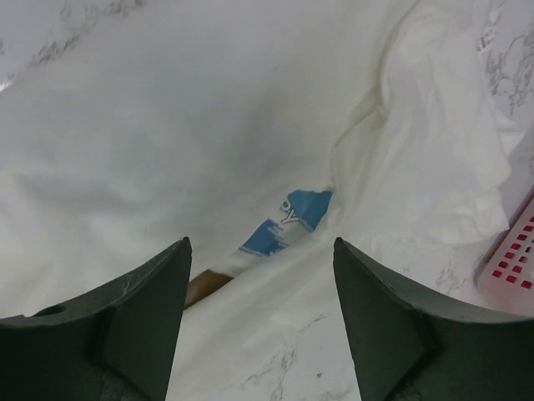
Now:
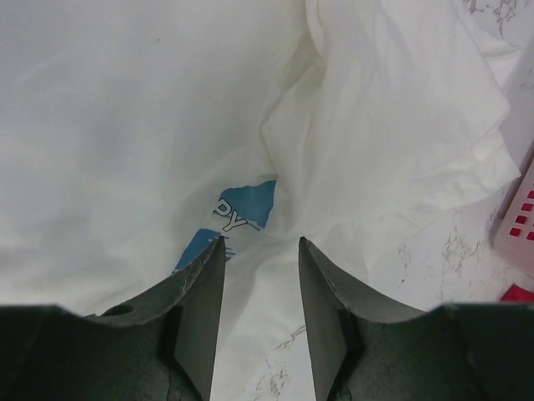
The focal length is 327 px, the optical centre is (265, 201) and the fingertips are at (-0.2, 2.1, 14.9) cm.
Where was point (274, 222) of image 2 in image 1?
[323, 225]
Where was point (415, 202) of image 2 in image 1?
[426, 232]
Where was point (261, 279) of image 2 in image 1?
[301, 270]
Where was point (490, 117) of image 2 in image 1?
[494, 177]
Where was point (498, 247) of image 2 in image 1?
[480, 285]
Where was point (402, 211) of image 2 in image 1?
[415, 238]
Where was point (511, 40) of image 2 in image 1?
[519, 122]
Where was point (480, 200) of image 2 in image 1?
[474, 242]
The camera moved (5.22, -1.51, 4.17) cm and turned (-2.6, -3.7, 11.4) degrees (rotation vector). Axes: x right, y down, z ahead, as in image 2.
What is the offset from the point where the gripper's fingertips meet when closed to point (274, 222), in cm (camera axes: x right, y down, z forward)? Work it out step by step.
Match in image 1: (323, 225)
Lens distortion: small
Corrected for the turn = (323, 225) rotated by (2.6, 3.7, -11.4) degrees = (347, 196)
Disparity in x = 347 − 274 = 73 px
Pixels from centre = 347 − 265 = 82 px
Depth = (focal length × move right − pixels from centre × move ahead) / disparity = (327 × 5.22 − 82 × 4.17) / 73 = (1706.94 − 341.94) / 73 = 1365 / 73 = 18.7 cm
Right of the camera = (x − centre x) × depth / focal length = (274 − 265) × 18.7 / 327 = 0.5 cm
Down from the camera = (y − centre y) × depth / focal length = (222 − 201) × 18.7 / 327 = 1.2 cm
Offset = (right, down, depth) − fingertips = (0.5, 1.2, 18.7) − (-0.2, 2.1, 14.9) = (0.7, -0.9, 3.8) cm
Between the fingers? no
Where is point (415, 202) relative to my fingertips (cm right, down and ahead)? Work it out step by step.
Match in image 1: (426, 232)
Lens distortion: small
Corrected for the turn = (426, 232) rotated by (2.6, 3.7, -11.4) degrees = (454, 182)
Disparity in x = 454 − 415 = 39 px
Pixels from centre = 454 − 265 = 189 px
Depth = (focal length × move right − pixels from centre × move ahead) / disparity = (327 × 5.22 − 189 × 4.17) / 39 = (1706.94 − 788.13) / 39 = 918.81 / 39 = 23.6 cm
Right of the camera = (x − centre x) × depth / focal length = (415 − 265) × 23.6 / 327 = 10.8 cm
Down from the camera = (y − centre y) × depth / focal length = (202 − 201) × 23.6 / 327 = 0.1 cm
Offset = (right, down, depth) − fingertips = (10.8, 0.1, 23.6) − (-0.2, 2.1, 14.9) = (11.0, -2.0, 8.7) cm
Between the fingers? no
